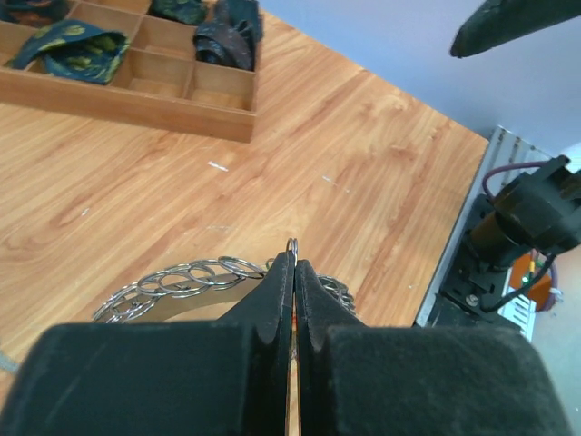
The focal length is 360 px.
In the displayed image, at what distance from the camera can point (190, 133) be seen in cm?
46.3

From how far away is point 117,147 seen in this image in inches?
16.68

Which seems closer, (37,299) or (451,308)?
(37,299)

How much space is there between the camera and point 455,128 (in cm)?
62.0

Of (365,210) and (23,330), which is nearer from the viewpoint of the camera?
(23,330)

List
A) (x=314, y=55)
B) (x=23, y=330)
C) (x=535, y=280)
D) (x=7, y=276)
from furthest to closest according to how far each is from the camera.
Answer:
(x=314, y=55)
(x=535, y=280)
(x=7, y=276)
(x=23, y=330)

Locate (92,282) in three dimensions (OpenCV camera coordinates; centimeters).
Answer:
(-19.2, 5.8, 33.0)

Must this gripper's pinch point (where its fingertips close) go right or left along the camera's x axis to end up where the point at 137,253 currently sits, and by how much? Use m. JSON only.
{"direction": "left", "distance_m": 0.160}

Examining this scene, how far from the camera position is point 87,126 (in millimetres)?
430

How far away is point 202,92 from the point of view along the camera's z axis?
1.659 feet

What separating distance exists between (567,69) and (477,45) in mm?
566

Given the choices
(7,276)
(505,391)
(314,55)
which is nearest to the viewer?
(505,391)

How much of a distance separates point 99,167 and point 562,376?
57.5cm

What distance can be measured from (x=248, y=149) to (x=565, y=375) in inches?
18.22

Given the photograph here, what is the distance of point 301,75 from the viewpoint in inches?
23.47

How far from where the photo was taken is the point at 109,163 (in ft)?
1.341

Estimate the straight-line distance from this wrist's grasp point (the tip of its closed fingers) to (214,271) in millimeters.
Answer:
230

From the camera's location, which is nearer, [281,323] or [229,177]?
[281,323]

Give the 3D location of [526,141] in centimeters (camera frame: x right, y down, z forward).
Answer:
(42.6, -14.8, 65.0)

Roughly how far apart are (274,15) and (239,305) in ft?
2.394

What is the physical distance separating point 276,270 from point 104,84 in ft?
1.301

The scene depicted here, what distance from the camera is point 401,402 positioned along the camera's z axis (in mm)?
30

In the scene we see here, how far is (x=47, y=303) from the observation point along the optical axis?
1.022ft

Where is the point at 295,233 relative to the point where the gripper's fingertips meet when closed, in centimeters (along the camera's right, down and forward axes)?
(0.0, -0.4, 26.7)

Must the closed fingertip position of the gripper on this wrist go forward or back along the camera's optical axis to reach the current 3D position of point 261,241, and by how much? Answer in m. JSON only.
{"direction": "forward", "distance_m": 0.251}

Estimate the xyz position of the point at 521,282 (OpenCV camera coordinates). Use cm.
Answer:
(29.3, 8.0, 45.7)

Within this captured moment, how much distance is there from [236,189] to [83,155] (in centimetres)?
17.9
